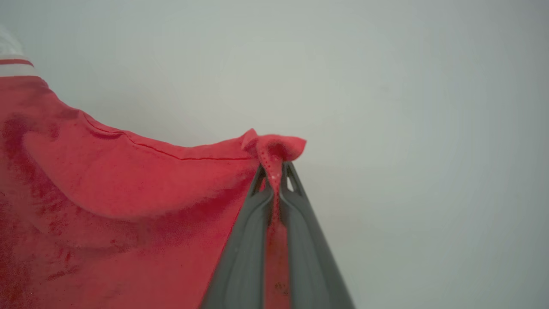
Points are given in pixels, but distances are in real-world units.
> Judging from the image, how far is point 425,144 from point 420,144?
~0.6cm
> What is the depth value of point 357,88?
~32.5cm
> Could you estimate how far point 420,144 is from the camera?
~31.9cm
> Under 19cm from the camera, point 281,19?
No
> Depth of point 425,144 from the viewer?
~31.7cm
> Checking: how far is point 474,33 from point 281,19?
~27.7cm
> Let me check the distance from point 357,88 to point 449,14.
~15.5cm
